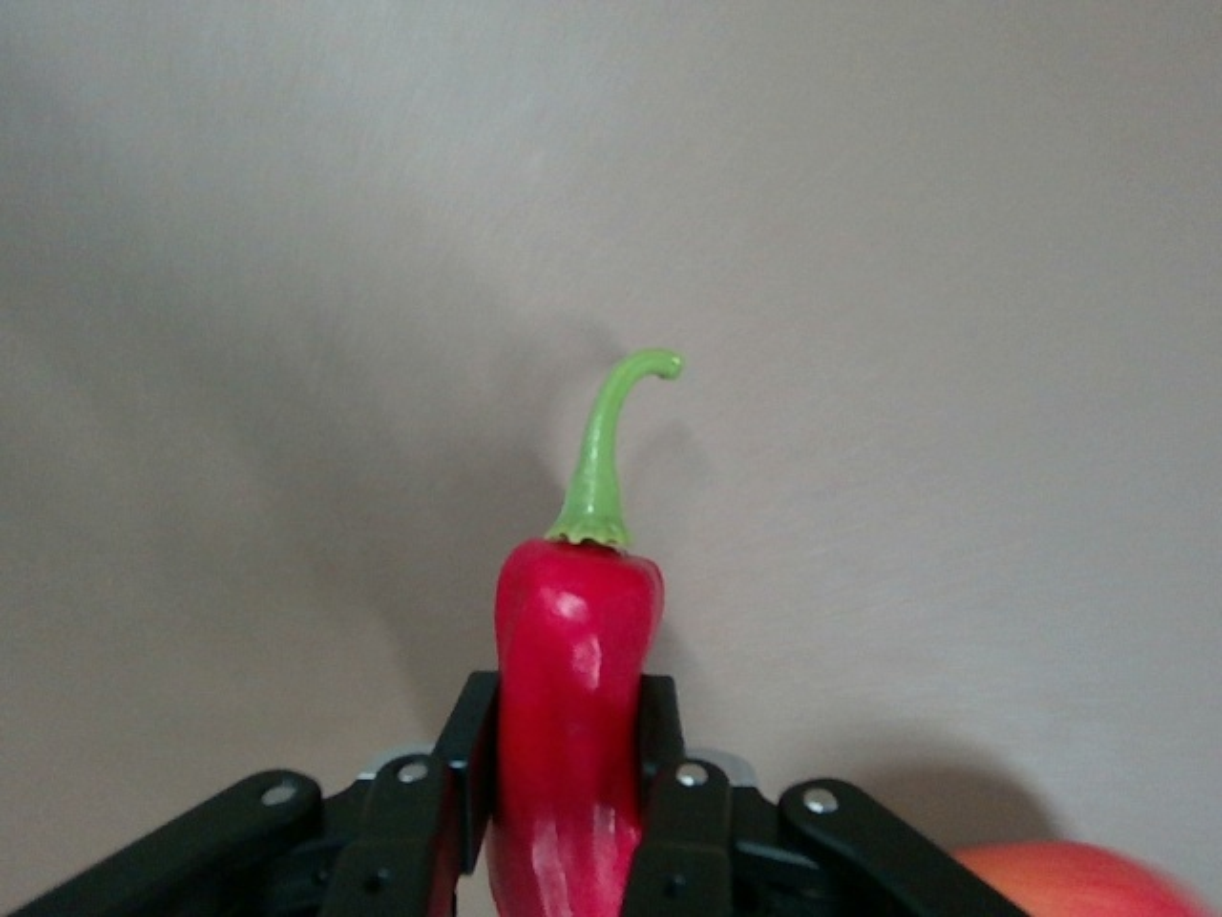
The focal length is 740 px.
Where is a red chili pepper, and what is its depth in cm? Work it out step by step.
Position in the image: (575, 734)
Opposite edges: (495, 626), (651, 638)
Size in pixels = √((651 − 495)² + (638 − 626)²) = 156 px
Actual size ≈ 3.0 cm
Depth = focal length × actual size ÷ size in pixels = 740 × 3.0 ÷ 156 = 14.2 cm
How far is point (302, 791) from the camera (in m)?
0.111
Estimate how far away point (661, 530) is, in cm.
19.3
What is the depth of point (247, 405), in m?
0.196
